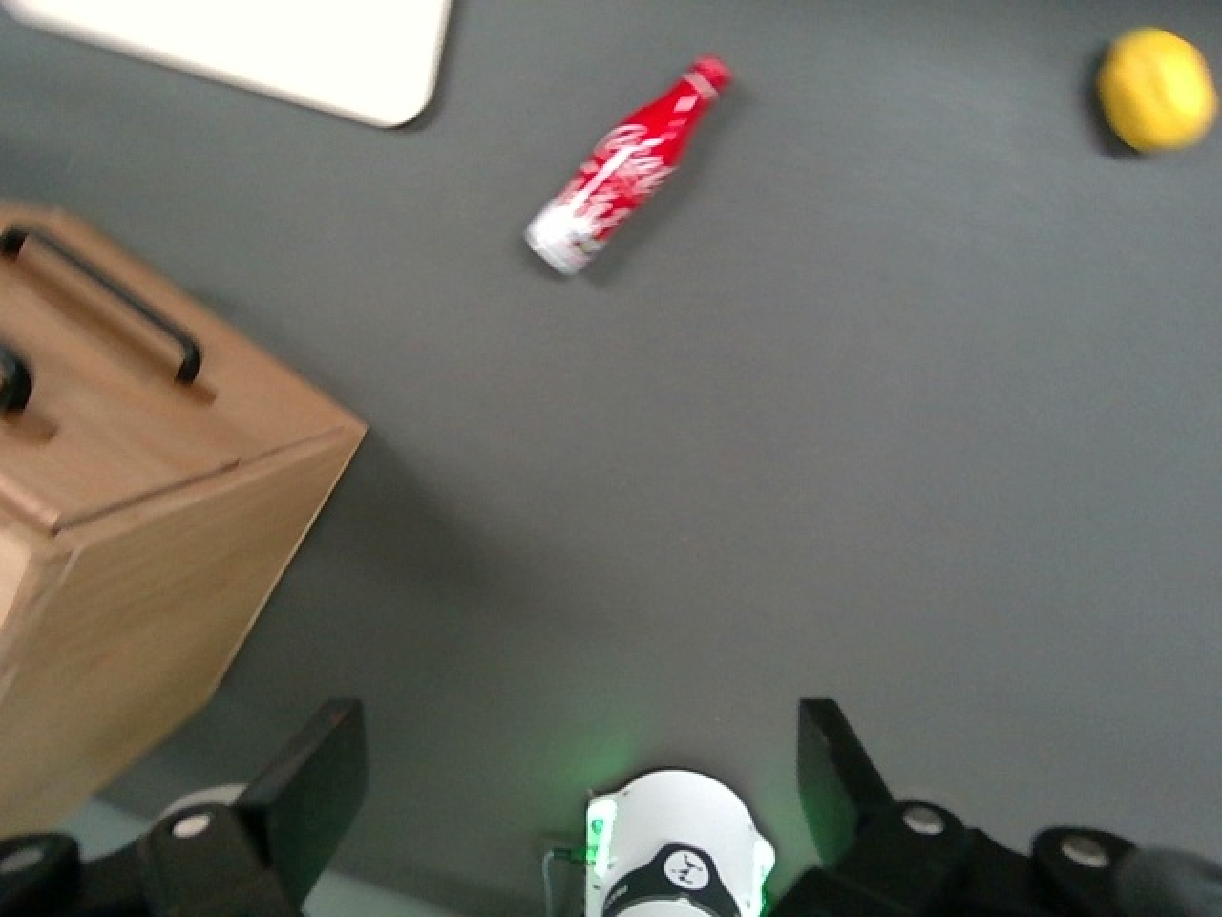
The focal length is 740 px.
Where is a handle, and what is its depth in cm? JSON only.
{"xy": [20, 383], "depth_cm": 40.9}
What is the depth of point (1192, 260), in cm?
56.4
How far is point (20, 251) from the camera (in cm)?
55.6
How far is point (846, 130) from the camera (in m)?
0.569
